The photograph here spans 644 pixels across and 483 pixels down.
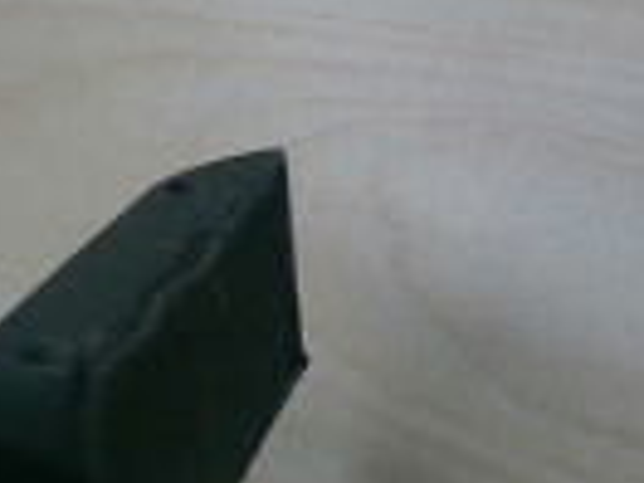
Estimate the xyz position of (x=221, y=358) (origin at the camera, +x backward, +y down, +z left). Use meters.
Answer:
(-0.083, 0.008, 0.007)

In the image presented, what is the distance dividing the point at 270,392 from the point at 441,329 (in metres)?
0.029

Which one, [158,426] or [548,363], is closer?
[158,426]

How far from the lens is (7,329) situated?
7.1 cm

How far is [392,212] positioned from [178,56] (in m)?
0.042

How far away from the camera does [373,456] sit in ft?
0.370

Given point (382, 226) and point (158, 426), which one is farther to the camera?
point (382, 226)

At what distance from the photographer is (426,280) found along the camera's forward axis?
119mm

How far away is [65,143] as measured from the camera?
0.148m

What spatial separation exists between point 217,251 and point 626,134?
58mm

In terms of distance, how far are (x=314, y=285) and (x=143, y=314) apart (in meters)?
0.053

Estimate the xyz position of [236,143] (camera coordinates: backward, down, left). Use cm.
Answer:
(-13.8, -1.2, 1.0)

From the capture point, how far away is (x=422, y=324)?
0.385 feet

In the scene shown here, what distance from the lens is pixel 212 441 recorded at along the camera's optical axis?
0.269 feet

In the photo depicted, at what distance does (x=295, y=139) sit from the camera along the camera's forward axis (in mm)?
135

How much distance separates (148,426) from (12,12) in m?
0.106

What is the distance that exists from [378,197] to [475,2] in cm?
3.0

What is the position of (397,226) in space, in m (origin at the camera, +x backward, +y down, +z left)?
(-0.124, -0.002, -0.009)

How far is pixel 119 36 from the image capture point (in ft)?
0.506

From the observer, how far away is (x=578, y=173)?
0.118 metres
